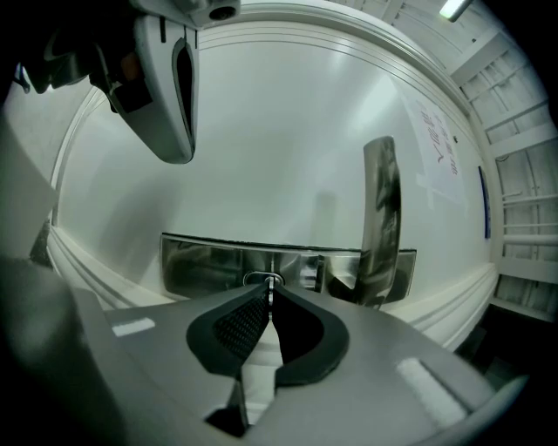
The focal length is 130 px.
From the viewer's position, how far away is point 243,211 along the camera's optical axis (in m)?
0.13

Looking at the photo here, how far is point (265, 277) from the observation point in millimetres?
117

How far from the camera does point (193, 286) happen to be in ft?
0.38

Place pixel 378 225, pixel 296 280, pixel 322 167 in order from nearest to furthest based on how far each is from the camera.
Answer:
pixel 378 225 < pixel 296 280 < pixel 322 167

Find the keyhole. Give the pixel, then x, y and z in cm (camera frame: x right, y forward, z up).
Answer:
[261, 280], at (-1.6, 11.7, -5.7)

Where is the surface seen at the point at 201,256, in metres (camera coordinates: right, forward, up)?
(-0.076, 0.119, -0.037)

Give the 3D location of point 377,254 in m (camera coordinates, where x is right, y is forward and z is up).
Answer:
(0.063, 0.070, -0.022)

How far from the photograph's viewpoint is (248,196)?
133mm

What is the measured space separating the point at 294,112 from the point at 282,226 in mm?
144

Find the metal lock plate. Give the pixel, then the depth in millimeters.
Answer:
(209, 266), 118 millimeters

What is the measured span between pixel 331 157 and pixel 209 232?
0.16 meters

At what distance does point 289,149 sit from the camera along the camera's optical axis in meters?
0.14

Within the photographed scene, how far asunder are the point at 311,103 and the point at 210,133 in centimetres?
13.9

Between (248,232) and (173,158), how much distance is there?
95 millimetres

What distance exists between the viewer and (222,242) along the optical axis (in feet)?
0.43

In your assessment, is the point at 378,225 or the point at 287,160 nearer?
the point at 378,225

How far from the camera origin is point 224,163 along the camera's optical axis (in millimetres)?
134

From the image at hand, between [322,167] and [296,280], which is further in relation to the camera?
[322,167]

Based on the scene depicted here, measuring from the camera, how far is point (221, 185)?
0.13 m
